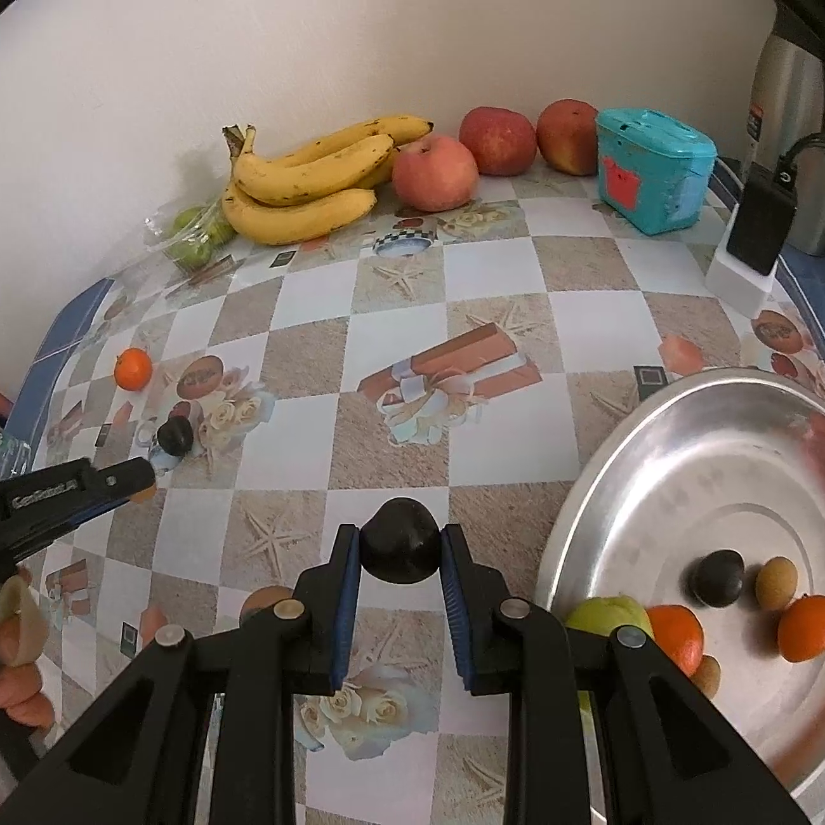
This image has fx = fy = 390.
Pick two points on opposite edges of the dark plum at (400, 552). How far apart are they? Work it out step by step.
True size: about 2.8 cm
Opposite edges: (400, 497), (400, 584)
Size in pixels = 584 - 497 = 87 px
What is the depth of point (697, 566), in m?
0.135
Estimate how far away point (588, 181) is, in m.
0.268
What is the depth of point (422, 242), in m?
0.273
